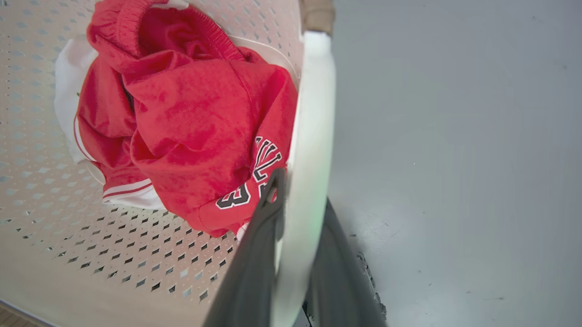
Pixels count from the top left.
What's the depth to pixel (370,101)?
17.7 in
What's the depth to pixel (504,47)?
15.8 in
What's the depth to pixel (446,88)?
16.8 in
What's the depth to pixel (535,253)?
14.3 in
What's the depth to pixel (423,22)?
16.4 in
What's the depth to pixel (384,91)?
17.5 in
